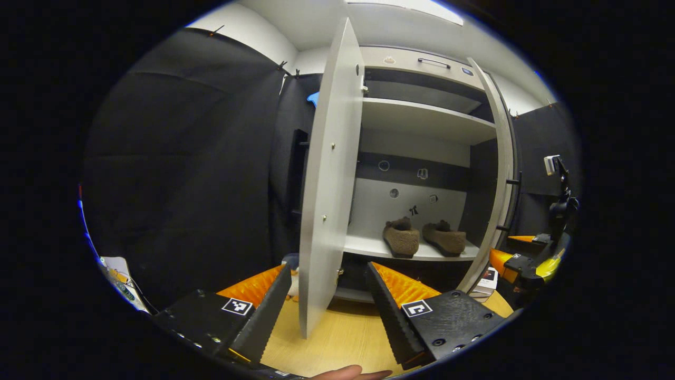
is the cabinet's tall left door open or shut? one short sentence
The left door is swung open.
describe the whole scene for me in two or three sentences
A gripper with two orange-and-black fingers, each with a black-and-white marker, is in front of a light grey cabinet on a wooden surface. The cabinet is open, and a pair of brown shoes or slippers sits on a shelf inside. Black fabric hangs around the area, and part of another orange-fingered gripper shows at the right.
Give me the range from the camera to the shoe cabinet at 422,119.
428 mm
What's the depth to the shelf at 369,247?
478 mm
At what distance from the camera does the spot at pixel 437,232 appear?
446 mm
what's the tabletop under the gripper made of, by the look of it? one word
Wood
